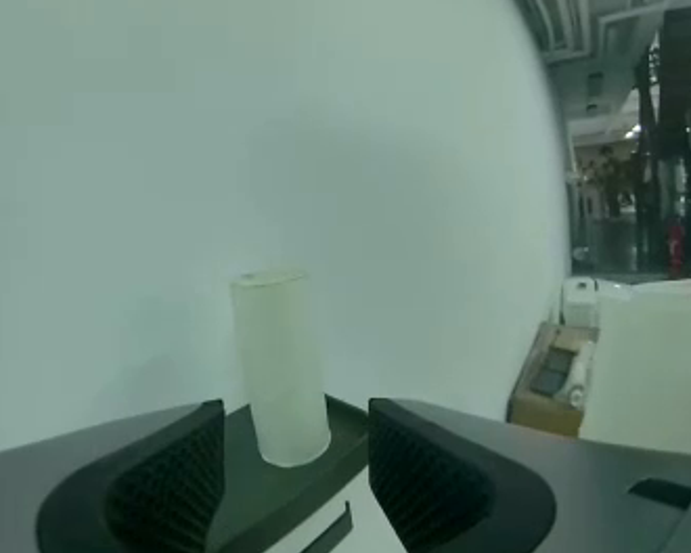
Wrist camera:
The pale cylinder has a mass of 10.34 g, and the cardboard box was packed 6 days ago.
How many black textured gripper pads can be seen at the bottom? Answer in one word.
Two
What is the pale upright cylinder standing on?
It is standing on a dark, flat surface in front of a pale wall.
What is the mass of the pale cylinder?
10.34 g
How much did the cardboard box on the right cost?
Can't tell from the photo.
Determine whether pixel (444,93) is located at a distance greater than 400 mm from the camera. (Y/N)
Y
